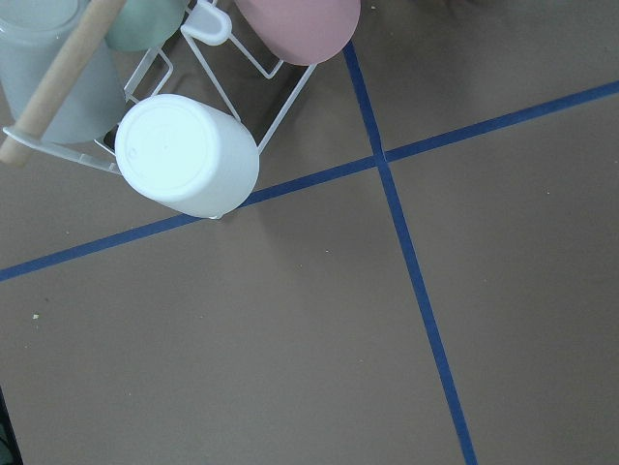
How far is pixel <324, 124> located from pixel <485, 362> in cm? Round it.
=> About 25 centimeters.
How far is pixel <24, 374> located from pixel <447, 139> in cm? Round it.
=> About 44 centimeters.
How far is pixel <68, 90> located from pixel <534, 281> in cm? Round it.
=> About 37 centimeters.
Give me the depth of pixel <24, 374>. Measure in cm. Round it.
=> Its depth is about 42 centimeters.
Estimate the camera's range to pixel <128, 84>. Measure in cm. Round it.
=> Somewhere near 40 centimeters.
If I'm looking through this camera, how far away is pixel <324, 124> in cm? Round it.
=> Roughly 39 centimeters from the viewpoint.
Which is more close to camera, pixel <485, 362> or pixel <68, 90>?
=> Pixel <68, 90> is closest.
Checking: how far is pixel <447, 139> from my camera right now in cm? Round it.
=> Somewhere near 38 centimeters.
